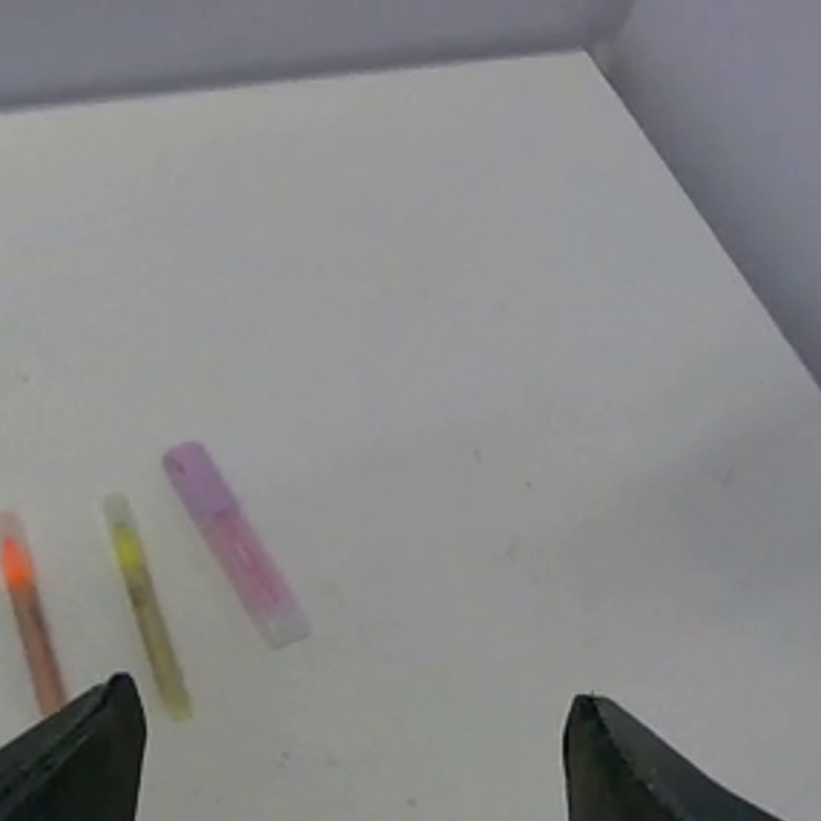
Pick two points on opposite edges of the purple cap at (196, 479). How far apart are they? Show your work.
True size ~ 4.4 cm
Edge pixels: (177, 445), (217, 514)
Size in the image = sqrt((217 - 177)**2 + (514 - 445)**2) = 80 px
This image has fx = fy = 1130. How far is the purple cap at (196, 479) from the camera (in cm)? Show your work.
Depth = focal length * true size / size in the image = 1130 * 4.4 / 80 = 62.1 cm
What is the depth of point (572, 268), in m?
0.760
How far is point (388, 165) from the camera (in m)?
0.742
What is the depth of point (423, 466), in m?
0.647
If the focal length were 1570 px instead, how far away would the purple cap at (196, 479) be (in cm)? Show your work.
Depth = focal length * true size / size in the image = 1570 * 4.4 / 80 = 86.4 cm
